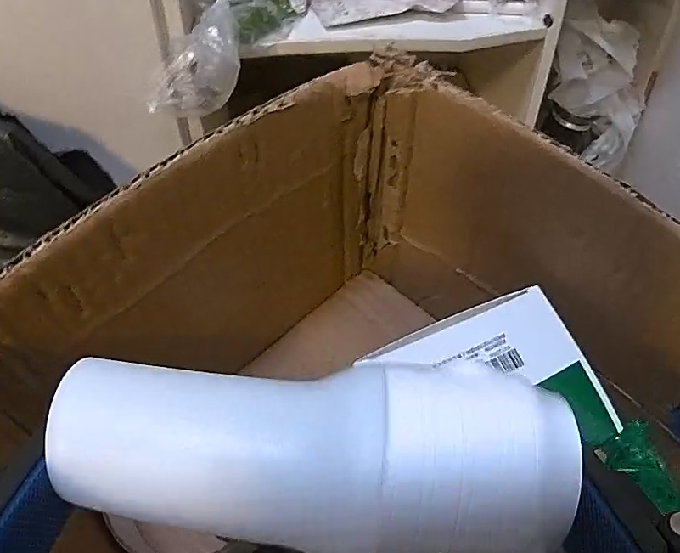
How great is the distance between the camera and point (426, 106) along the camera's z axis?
0.695 feet

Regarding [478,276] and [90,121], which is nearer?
[478,276]

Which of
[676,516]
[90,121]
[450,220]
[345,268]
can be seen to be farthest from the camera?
[90,121]

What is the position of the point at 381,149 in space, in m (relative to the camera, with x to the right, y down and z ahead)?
(0.019, -0.058, 0.236)

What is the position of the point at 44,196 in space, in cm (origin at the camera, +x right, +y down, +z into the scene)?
(-33.1, -8.9, 51.8)

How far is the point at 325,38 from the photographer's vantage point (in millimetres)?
574

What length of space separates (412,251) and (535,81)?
548 millimetres

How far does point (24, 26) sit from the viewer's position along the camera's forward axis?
46.6 centimetres

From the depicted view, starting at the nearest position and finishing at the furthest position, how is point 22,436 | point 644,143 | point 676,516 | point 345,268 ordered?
point 676,516
point 22,436
point 345,268
point 644,143

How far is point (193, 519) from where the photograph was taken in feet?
0.27

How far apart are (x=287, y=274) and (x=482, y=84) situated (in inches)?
30.58

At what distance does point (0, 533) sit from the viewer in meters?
0.06

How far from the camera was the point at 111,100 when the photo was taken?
0.57 m

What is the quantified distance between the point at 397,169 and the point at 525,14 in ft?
1.70

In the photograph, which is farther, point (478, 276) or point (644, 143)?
point (644, 143)

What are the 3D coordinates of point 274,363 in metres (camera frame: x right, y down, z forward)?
(-0.035, 0.048, 0.282)

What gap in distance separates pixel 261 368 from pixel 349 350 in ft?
0.16

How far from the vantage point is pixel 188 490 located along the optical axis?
3.11 inches

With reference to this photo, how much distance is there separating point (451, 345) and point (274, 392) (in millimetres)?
126

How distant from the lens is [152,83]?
55.8cm

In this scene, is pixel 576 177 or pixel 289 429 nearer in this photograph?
pixel 289 429

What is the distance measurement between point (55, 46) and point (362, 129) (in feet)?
1.56

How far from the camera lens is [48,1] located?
45.1 cm
